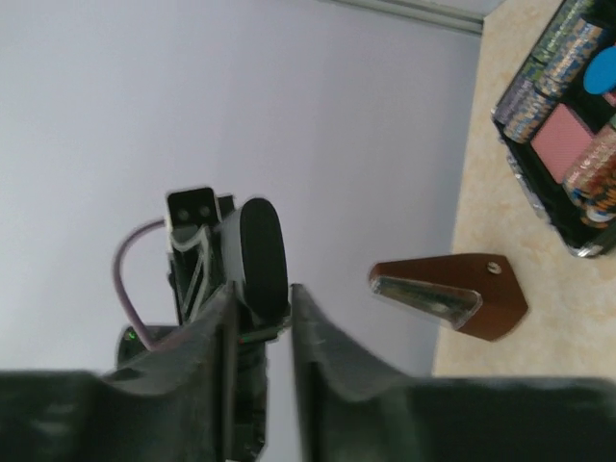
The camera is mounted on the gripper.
Q: Depth estimate for point 537,178, please.
1: 1029 millimeters
2: 551 millimeters
3: 158 millimeters
4: 295 millimeters
A: 2
Q: Tell me the distance from the viewpoint to point 58,236.
1: 718 millimeters
2: 2215 millimeters
3: 3891 millimeters
4: 1261 millimeters
A: 1
Q: For the log: distance between point 203,129 and point 537,178?
1: 347 millimeters
2: 549 millimeters
A: 2
Q: What is the distance between the camera and point 172,20?
1: 2993 millimeters
2: 1515 millimeters
3: 767 millimeters
4: 5912 millimeters
A: 3
Q: Let me know the depth of point 134,134.
1: 747 millimeters
2: 469 millimeters
A: 1
Q: Of point 191,284 and point 170,171, which lies nearer to the camera?
1: point 191,284
2: point 170,171
A: 1
Q: What's the z-distance of point 203,129 from the camera?
1: 1496 millimeters
2: 770 millimeters
A: 2
